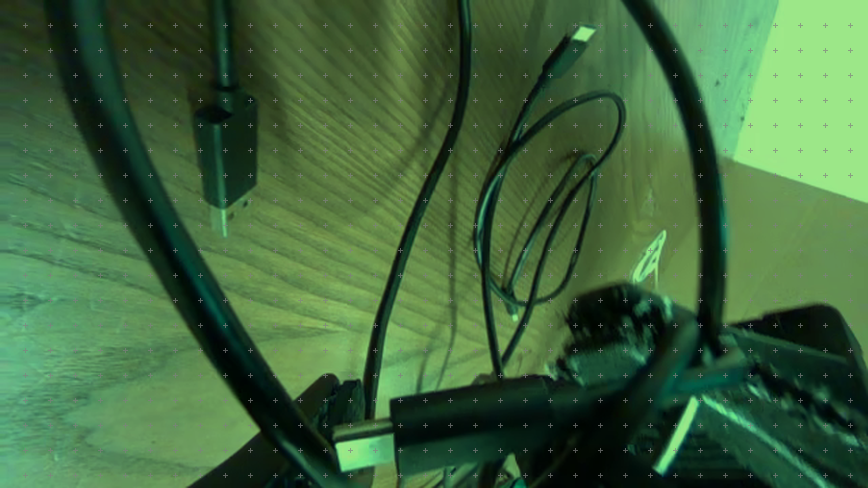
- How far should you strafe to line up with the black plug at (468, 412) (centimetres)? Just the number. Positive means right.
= 0.7
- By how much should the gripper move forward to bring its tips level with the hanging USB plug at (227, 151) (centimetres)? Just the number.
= 4.4
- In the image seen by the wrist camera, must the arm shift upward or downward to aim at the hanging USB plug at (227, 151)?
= up
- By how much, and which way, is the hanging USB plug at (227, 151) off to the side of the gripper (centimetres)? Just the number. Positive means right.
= -5.5
